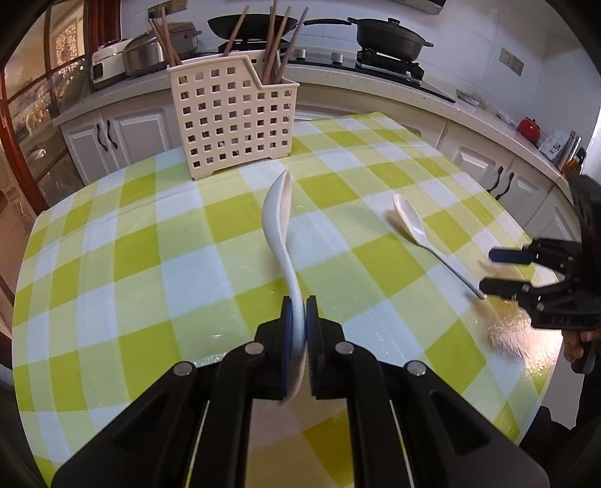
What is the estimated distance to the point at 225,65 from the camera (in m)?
0.168

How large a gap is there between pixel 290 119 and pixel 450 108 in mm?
441

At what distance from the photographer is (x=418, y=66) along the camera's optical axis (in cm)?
49.1

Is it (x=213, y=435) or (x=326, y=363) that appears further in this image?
(x=326, y=363)

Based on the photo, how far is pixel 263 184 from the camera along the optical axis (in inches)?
10.30

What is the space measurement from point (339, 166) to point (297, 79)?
0.995ft

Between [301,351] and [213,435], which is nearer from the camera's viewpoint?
[213,435]

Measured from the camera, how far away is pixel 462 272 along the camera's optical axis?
0.205m

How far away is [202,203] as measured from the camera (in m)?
0.237

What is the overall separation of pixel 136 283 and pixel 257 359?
6.49 inches

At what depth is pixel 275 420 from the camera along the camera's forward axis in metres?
0.120

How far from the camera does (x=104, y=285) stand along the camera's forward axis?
163 millimetres

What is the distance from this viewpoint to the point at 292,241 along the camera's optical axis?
212mm

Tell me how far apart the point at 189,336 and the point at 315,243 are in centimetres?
13.5

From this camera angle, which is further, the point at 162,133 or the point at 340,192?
the point at 162,133

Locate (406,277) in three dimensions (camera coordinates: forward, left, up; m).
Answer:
(0.197, -0.100, -0.028)

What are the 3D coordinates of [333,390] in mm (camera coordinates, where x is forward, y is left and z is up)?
(66, -11, -48)

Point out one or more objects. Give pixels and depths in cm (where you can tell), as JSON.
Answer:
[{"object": "rice cooker", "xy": [157, 51]}, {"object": "round table", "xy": [112, 262], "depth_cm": 17.9}, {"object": "cream slotted utensil basket", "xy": [231, 116], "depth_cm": 22.1}, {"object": "white ladle-shaped spoon", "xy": [279, 217], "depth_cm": 15.0}]
